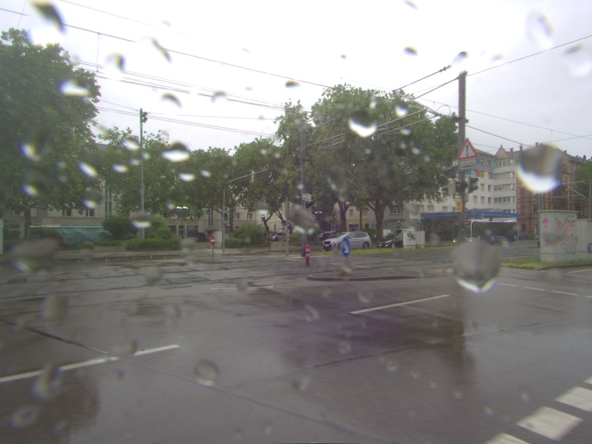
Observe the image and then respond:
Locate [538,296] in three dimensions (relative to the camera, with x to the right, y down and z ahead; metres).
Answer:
(5.49, 1.62, 7.90)

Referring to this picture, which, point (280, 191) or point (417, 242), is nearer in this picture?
point (417, 242)

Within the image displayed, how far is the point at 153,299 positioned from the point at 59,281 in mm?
4461

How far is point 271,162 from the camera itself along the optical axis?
63206 millimetres

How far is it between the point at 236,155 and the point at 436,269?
62410 mm

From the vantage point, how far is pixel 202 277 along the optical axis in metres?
11.5

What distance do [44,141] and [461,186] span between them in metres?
73.1

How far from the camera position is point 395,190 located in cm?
5281

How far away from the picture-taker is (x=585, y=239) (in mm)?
15427

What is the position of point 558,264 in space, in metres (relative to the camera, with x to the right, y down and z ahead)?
(10.14, 1.58, 13.48)

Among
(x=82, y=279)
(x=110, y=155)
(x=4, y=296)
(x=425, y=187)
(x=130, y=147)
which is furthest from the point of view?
(x=130, y=147)

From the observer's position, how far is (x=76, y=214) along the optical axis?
7424 cm

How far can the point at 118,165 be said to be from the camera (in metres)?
56.2

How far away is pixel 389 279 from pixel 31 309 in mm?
8246

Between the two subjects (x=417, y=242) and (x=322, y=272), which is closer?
(x=322, y=272)

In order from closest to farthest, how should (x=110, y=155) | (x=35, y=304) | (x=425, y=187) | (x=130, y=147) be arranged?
(x=35, y=304) → (x=425, y=187) → (x=110, y=155) → (x=130, y=147)

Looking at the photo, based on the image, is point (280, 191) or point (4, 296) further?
point (280, 191)

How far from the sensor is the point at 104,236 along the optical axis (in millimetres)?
47824

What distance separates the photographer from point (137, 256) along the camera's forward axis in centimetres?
2602

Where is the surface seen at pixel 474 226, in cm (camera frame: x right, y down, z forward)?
(2060, 54, 4090)

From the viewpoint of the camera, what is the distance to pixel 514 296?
7.94 metres

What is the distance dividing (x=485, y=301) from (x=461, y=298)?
49 cm

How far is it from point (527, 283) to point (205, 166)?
193 ft
